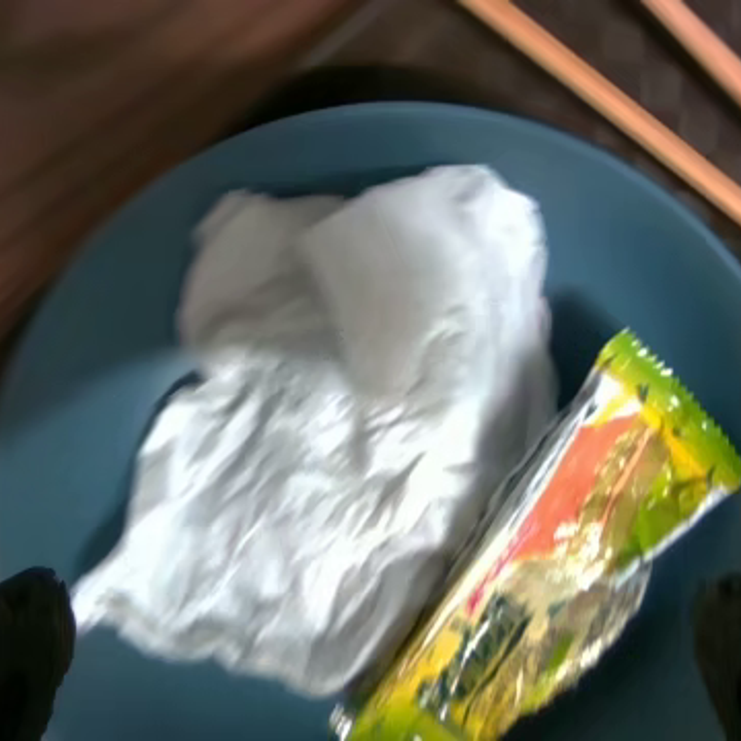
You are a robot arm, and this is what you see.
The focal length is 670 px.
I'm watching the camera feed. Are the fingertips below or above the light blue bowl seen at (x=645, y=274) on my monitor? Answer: Below
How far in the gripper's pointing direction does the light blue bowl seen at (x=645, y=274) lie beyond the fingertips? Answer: 94 millimetres
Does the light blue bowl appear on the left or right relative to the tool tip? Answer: Right
